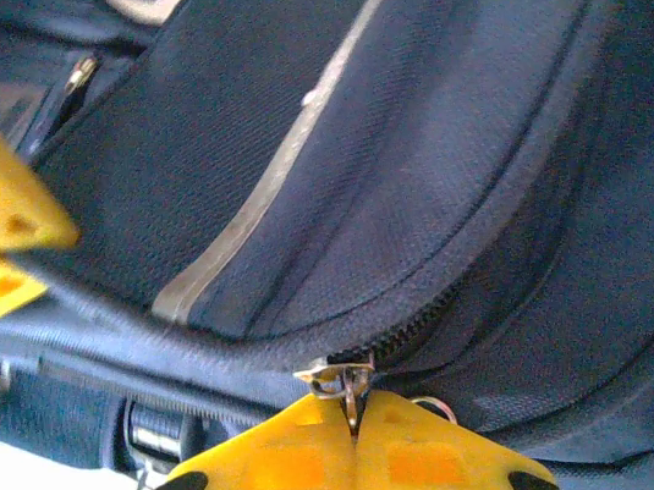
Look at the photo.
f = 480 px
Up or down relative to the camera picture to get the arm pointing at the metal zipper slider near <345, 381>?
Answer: up
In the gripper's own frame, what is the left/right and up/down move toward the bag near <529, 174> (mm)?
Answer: right: 33, up: 44
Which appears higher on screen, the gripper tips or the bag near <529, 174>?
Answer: the bag near <529, 174>
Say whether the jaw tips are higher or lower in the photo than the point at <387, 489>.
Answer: higher
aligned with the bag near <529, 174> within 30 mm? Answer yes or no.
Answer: no
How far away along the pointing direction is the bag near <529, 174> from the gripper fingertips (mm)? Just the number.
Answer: 19
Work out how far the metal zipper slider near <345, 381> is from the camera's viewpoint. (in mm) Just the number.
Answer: 88
